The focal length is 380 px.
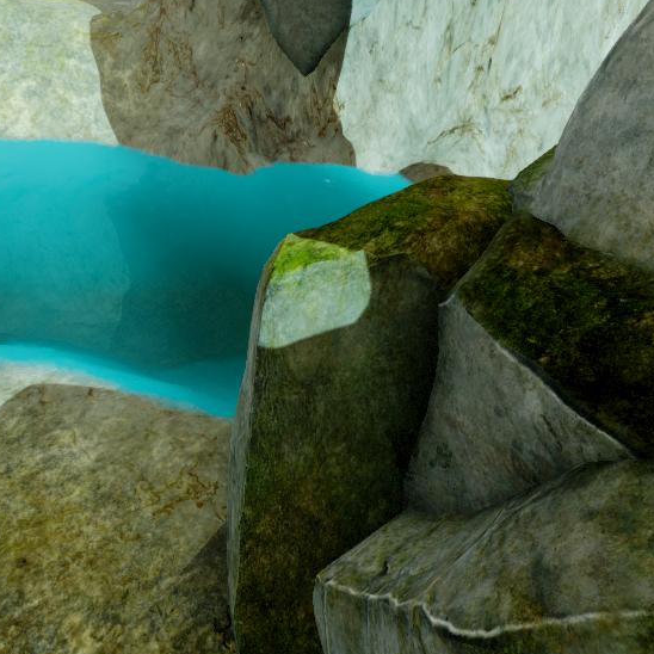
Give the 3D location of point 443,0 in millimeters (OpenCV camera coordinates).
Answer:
(4854, -13504, 16578)

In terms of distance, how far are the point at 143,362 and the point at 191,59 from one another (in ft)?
45.0

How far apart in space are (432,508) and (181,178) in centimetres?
1734

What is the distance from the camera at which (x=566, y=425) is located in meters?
2.51

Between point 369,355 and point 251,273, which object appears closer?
point 369,355

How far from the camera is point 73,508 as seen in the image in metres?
6.95

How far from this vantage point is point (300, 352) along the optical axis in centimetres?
489

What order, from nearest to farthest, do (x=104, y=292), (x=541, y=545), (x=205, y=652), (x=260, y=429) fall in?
(x=541, y=545), (x=260, y=429), (x=205, y=652), (x=104, y=292)

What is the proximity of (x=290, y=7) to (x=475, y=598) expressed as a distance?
1955 cm

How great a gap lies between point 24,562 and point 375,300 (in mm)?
7349

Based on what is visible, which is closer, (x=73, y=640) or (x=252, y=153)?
(x=73, y=640)

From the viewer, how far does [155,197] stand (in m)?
17.6

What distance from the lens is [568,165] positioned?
384cm

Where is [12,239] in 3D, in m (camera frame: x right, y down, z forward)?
(-12.93, -3.56, 16.12)

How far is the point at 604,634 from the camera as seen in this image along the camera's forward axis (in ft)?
4.84

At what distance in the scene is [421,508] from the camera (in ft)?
14.0

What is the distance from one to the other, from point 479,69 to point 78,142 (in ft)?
59.0

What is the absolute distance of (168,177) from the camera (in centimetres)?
1731

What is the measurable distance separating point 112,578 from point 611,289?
26.6 ft

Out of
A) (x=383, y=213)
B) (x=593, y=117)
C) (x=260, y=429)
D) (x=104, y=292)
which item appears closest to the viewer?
(x=593, y=117)

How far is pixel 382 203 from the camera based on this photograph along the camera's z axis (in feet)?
17.3

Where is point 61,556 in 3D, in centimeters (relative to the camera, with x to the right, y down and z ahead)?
(-456, 396, 642)

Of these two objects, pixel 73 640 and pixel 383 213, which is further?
pixel 73 640
